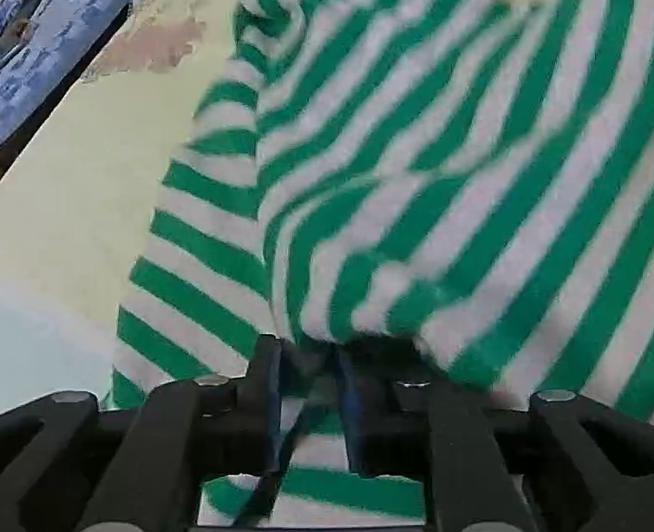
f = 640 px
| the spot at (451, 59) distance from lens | 205 millimetres. |
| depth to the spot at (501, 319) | 146 millimetres. |
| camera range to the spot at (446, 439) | 81 millimetres. |
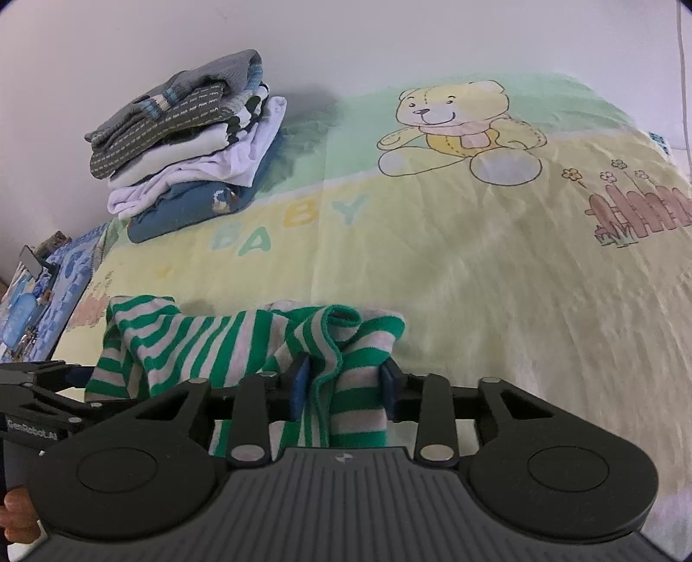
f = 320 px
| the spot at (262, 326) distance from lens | 163 millimetres. |
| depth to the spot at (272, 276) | 247 millimetres. |
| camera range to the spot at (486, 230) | 205 millimetres. |
